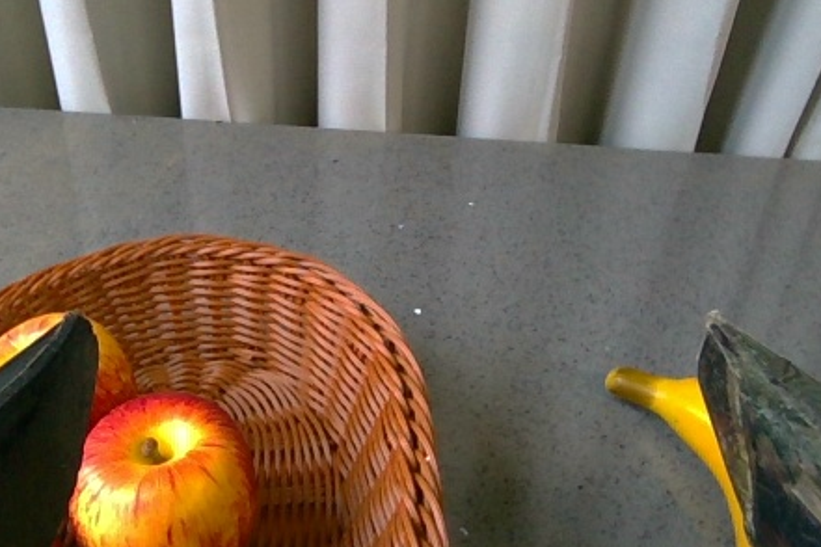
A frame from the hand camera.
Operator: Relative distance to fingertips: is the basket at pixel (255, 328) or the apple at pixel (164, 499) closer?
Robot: apple
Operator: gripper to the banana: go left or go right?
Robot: right
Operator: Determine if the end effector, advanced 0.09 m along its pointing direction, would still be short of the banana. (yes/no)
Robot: Yes.
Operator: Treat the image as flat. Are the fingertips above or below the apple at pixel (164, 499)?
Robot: Above.
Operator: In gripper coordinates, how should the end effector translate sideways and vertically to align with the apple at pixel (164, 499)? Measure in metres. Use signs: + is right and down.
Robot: -0.064, +0.156
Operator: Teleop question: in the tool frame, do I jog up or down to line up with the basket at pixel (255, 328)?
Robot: down
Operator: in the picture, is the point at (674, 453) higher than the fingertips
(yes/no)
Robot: No.
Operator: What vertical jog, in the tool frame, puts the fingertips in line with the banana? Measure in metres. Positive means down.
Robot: +0.216
